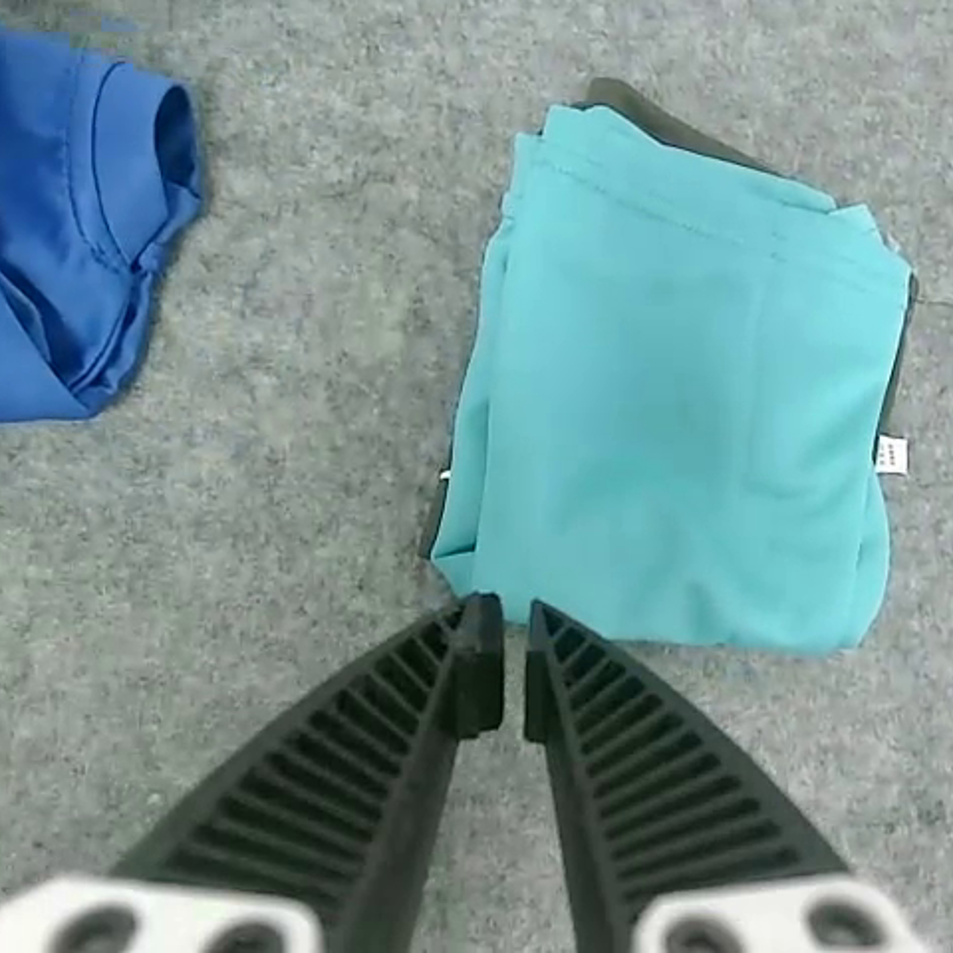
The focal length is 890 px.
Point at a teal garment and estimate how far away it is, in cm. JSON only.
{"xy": [662, 477], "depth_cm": 29.9}
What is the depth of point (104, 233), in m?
0.28
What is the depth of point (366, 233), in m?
0.31
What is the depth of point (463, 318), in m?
0.32
